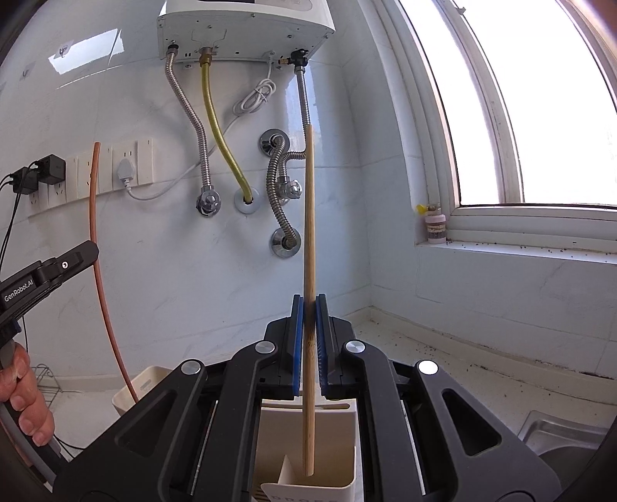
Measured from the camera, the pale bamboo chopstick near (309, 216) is 142 millimetres away.
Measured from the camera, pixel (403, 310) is 506 millimetres away.
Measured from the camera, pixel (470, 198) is 408 millimetres away.
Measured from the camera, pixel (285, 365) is 73 millimetres away.
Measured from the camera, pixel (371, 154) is 516 millimetres away.
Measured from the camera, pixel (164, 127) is 354 millimetres away.
